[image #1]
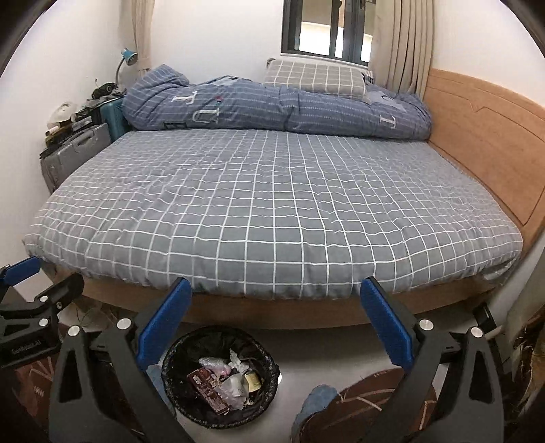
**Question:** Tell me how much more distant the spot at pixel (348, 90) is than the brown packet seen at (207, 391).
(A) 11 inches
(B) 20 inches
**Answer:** (B)

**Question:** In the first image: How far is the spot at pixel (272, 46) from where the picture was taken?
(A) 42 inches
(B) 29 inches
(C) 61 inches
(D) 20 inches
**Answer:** (A)

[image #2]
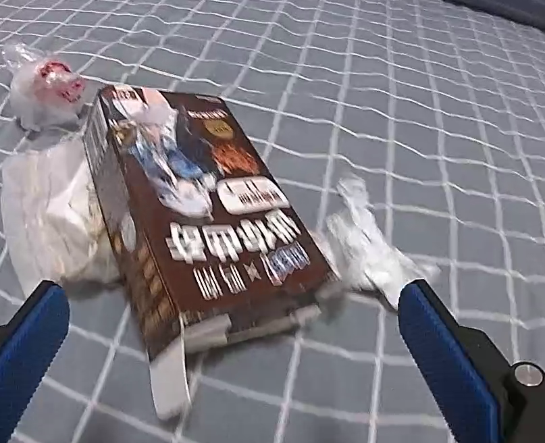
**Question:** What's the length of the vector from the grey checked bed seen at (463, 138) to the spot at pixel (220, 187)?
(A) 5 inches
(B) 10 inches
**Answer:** (B)

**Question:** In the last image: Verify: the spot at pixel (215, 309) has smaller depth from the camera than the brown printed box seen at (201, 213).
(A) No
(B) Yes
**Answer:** (B)

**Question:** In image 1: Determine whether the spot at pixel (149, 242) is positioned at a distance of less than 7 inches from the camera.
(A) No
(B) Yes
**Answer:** (A)

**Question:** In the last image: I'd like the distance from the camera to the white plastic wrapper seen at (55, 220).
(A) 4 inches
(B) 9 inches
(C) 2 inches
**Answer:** (B)

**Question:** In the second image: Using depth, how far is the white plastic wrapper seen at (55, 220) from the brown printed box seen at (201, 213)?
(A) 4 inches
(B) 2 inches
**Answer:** (A)

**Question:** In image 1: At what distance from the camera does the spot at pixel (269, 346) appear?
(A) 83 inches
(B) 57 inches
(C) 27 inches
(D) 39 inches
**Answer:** (C)

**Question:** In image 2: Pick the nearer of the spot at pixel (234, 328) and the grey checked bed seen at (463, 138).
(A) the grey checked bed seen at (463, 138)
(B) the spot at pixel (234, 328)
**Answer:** (B)

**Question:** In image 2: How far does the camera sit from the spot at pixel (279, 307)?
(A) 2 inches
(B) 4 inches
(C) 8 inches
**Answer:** (C)

